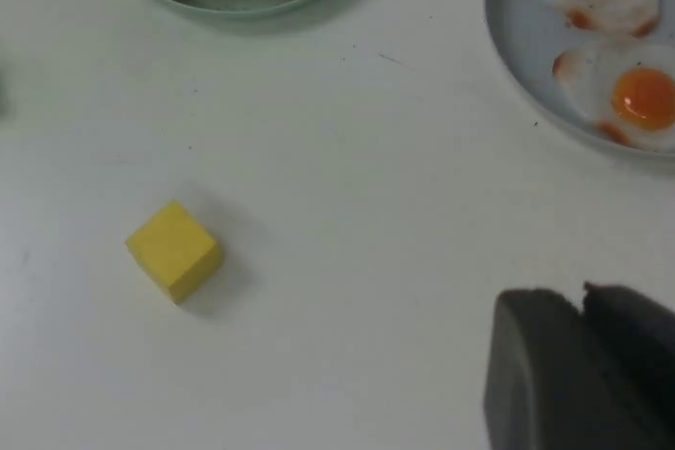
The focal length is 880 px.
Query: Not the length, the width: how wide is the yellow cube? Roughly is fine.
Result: 44 millimetres
